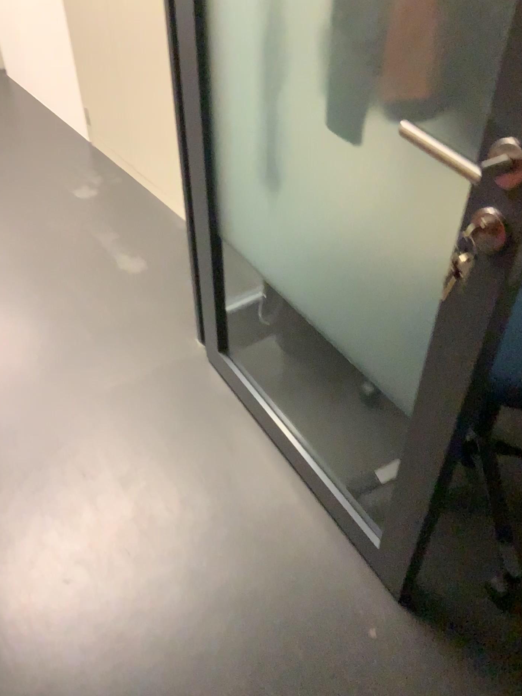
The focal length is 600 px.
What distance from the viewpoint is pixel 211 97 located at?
1288 millimetres

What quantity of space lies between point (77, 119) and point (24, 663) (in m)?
2.87

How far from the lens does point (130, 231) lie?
2525mm

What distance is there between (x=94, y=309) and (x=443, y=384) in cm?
150

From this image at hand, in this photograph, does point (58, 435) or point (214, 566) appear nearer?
point (214, 566)

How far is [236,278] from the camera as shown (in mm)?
2215

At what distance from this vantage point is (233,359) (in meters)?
1.89

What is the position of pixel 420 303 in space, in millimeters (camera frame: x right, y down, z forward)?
(248, -68, 927)

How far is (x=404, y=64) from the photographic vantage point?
2.58 ft

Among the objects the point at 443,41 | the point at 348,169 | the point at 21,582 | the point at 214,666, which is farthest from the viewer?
the point at 21,582

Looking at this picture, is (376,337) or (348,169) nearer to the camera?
(348,169)

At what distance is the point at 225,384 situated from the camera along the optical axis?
182 cm

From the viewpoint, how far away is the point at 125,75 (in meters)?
2.45

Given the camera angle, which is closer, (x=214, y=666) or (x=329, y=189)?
(x=329, y=189)

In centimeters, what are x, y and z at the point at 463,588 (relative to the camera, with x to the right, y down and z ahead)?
(46, 55, 136)

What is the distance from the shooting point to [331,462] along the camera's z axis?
1.61 metres

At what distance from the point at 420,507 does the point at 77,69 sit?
2802 mm

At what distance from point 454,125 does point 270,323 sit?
3.64 ft

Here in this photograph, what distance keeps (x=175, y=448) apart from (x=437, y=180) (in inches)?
43.7

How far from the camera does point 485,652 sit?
1.26m

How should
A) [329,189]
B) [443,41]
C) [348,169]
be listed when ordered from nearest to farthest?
[443,41] < [348,169] < [329,189]

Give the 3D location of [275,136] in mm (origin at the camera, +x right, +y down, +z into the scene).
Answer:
(30, -426, 1200)

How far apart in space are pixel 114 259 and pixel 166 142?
52 cm
